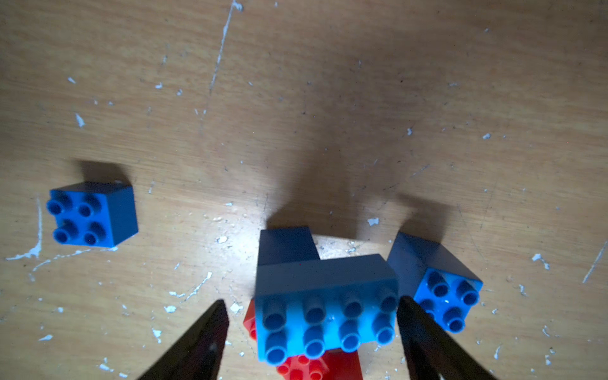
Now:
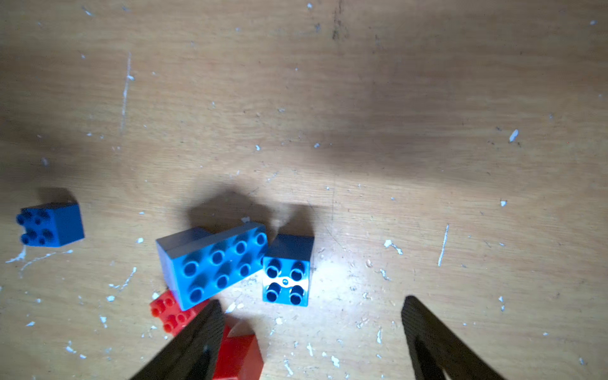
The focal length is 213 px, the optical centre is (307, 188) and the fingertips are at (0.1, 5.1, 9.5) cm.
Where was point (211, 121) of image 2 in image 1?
[351, 89]
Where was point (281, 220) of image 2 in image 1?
[418, 224]
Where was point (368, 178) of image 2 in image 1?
[537, 182]
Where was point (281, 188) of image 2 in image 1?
[428, 186]
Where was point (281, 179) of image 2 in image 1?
[430, 174]
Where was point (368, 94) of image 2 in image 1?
[567, 78]
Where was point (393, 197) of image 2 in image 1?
[558, 206]
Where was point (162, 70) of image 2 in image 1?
[290, 2]
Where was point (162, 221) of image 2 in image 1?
[258, 216]
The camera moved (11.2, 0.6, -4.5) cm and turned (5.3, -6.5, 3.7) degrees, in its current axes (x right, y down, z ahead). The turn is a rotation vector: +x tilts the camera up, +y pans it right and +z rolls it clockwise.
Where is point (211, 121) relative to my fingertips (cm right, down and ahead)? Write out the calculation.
Same point in image 1: (351, 89)
Lens distortion: small
Corrected for the turn = (351, 89) rotated by (-5.3, 6.5, -3.7) degrees = (369, 106)
Parallax in x = 369 - 211 = 158 px
Pixels from centre = 369 - 307 = 62 px
Depth = (focal length · move right - pixels from centre · move ahead) / parallax = (213 · 11.2 - 62 · (-4.5)) / 158 = (2385.6 - (-279)) / 158 = 2664.6 / 158 = 16.9 cm
Right of the camera ≈ -7.6 cm
Down from the camera ≈ -5.0 cm
From the fingertips = (right, down, depth) - fingertips = (-7.6, -5.0, 16.9) - (0.1, 5.1, 9.5) = (-7.7, -10.1, 7.4) cm
Would closing now pinch that exact spot? no
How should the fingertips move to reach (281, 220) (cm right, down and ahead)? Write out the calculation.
Same point in image 1: (418, 224)
Lens distortion: small
Corrected for the turn = (418, 224) rotated by (-5.3, 6.5, -3.7) degrees = (456, 239)
Parallax in x = 456 - 281 = 175 px
Pixels from centre = 456 - 307 = 149 px
Depth = (focal length · move right - pixels from centre · move ahead) / parallax = (213 · 11.2 - 149 · (-4.5)) / 175 = (2385.6 - (-670.5)) / 175 = 3056.1 / 175 = 17.5 cm
Right of the camera ≈ -2.1 cm
Down from the camera ≈ 2.4 cm
From the fingertips = (right, down, depth) - fingertips = (-2.1, 2.4, 17.5) - (0.1, 5.1, 9.5) = (-2.2, -2.7, 8.0) cm
Would closing now pinch that exact spot? no
